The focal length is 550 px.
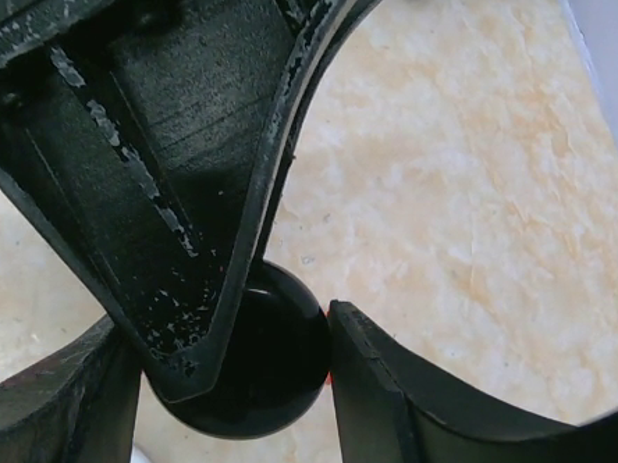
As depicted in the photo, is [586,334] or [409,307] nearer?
[409,307]

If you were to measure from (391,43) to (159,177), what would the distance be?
441 millimetres

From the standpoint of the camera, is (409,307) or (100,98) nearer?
(100,98)

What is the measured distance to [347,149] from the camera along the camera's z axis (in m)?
0.451

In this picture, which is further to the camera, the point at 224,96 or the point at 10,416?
the point at 224,96

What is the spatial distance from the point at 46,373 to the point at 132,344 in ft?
0.091

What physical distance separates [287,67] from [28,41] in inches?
1.67

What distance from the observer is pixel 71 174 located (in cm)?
10.3

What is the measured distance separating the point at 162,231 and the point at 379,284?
340mm

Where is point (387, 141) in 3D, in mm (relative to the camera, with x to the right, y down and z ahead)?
(66, -76, 471)

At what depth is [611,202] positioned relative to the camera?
576mm

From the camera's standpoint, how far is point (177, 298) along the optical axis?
0.111 m

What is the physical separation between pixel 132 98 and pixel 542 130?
0.533 m

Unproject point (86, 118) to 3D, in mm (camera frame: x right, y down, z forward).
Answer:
(-41, -21, 98)

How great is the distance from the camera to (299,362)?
0.433 feet

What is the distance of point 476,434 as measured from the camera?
0.208 feet

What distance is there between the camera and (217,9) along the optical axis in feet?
0.306

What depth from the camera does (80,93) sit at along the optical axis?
3.72 inches

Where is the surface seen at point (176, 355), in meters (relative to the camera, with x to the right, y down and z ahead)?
(-0.029, 0.027, 0.115)

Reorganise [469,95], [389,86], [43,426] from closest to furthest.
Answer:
1. [43,426]
2. [389,86]
3. [469,95]

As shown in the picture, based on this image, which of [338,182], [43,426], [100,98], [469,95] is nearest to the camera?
[43,426]

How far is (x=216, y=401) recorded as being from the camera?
5.24 inches

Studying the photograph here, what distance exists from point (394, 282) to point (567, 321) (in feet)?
0.600
